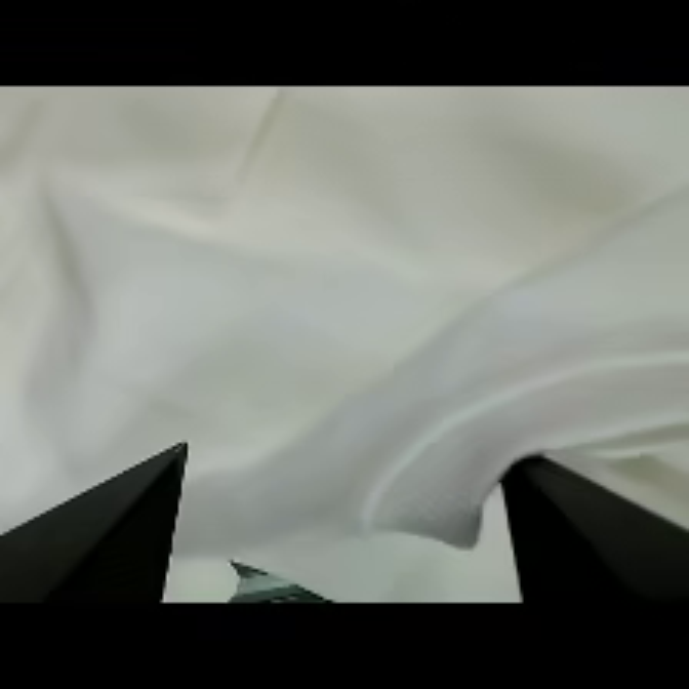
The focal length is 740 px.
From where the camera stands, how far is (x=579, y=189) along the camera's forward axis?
266 mm

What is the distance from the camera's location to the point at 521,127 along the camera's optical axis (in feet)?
0.853

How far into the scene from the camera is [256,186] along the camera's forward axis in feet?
0.834

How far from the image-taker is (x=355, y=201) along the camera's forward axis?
10.17 inches

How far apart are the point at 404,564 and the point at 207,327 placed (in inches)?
4.78

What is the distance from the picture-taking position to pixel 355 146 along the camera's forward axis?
0.835ft

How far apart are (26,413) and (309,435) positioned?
0.336 ft

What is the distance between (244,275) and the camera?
261 mm

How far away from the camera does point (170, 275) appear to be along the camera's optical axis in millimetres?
259

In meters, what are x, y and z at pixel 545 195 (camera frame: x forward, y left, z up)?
(0.265, -0.080, 0.058)

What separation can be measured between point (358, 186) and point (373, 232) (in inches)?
0.66

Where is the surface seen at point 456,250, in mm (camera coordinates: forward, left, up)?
(265, -48, 38)

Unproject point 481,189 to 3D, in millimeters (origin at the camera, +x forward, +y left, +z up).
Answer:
(262, -57, 59)

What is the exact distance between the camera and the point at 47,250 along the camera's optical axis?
0.251 m

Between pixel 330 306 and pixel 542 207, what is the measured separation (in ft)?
0.276

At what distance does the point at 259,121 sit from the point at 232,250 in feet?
0.146

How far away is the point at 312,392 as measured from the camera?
272 millimetres

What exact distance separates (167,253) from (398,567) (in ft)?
0.492
